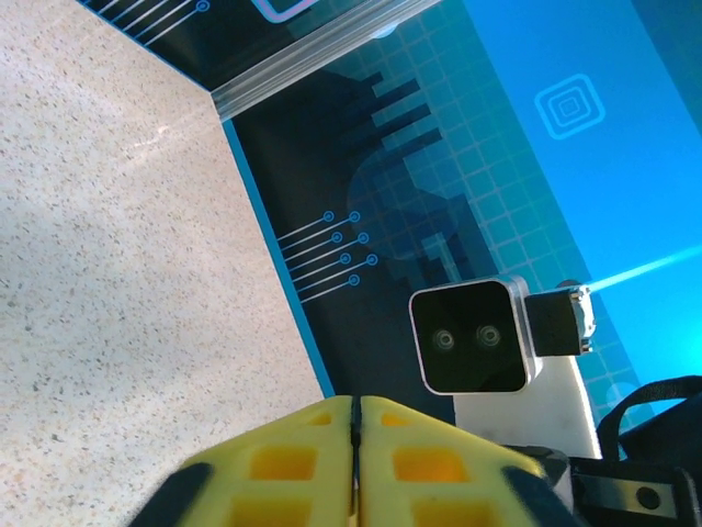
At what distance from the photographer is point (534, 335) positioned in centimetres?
15.9

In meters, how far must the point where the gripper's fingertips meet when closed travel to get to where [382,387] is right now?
0.595

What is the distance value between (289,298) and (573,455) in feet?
1.784

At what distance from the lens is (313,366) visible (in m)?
0.635

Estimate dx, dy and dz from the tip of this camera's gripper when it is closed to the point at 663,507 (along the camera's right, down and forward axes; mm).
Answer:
(92, 39, 33)

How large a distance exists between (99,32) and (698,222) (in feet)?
2.490

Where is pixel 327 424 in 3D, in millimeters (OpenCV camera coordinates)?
(-4, 29, 77)

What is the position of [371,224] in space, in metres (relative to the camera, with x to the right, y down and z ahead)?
(0.032, -0.061, 0.676)

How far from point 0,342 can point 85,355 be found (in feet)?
0.174

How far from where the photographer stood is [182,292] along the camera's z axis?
0.414 meters

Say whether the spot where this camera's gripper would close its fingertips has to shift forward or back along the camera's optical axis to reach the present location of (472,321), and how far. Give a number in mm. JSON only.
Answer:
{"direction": "forward", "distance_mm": 70}

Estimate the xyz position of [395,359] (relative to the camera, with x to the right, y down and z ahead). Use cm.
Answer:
(6.9, 14.9, 66.0)

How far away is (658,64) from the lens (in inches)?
22.33

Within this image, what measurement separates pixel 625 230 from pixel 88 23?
0.697 m

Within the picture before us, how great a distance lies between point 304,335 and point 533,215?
383 millimetres

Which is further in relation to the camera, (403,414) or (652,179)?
(652,179)

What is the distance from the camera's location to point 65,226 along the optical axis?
0.317m

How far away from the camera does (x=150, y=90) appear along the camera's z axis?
0.512 m

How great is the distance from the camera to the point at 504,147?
62.4 centimetres

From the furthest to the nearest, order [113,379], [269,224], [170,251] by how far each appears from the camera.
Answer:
[269,224]
[170,251]
[113,379]

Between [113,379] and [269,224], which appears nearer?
[113,379]

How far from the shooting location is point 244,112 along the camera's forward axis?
741 mm

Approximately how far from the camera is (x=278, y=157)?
0.722 m

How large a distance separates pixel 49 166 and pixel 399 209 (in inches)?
18.04

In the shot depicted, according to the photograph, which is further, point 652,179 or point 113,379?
point 652,179

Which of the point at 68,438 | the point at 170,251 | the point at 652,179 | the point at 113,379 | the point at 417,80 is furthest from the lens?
the point at 417,80

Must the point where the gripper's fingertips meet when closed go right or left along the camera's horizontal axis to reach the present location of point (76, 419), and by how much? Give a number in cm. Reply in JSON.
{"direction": "left", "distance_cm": 17.4}
